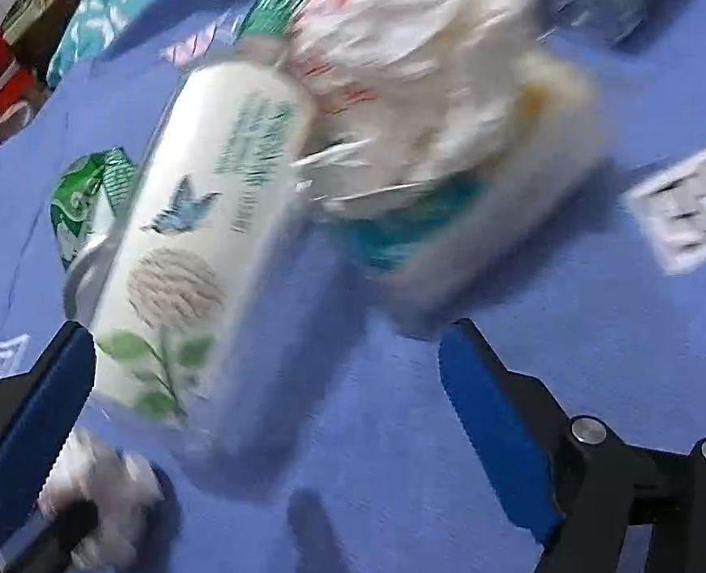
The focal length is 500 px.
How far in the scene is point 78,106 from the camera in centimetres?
44.6

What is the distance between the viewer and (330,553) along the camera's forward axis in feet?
0.506

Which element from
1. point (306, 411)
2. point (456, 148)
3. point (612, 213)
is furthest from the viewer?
point (306, 411)

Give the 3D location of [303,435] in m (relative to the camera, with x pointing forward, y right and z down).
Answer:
(0.179, -0.017, 0.055)

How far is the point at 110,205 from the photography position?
0.634 ft

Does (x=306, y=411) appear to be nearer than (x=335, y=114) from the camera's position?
No

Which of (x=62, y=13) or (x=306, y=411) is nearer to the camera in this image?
(x=306, y=411)

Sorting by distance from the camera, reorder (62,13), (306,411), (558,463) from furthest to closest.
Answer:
(62,13)
(306,411)
(558,463)

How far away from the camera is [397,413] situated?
0.169 meters

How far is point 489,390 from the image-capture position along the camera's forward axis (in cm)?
9.5

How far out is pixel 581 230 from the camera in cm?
16.7

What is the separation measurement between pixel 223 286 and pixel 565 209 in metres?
0.124

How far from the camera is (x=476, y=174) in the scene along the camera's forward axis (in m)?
0.148

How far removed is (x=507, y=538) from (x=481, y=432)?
6.5 centimetres

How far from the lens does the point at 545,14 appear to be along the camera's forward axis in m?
0.196

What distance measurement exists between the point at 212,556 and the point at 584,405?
142 millimetres

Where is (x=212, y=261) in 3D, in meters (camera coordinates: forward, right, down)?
(0.149, -0.043, -0.007)

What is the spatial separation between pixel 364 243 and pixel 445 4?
0.078 metres

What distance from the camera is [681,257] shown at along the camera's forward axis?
0.145 meters

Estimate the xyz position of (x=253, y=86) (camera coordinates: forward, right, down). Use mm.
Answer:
(152, -31, -65)

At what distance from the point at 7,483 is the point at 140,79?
0.435 metres

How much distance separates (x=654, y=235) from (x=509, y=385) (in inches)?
3.99

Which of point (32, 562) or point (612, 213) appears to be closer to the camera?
point (32, 562)
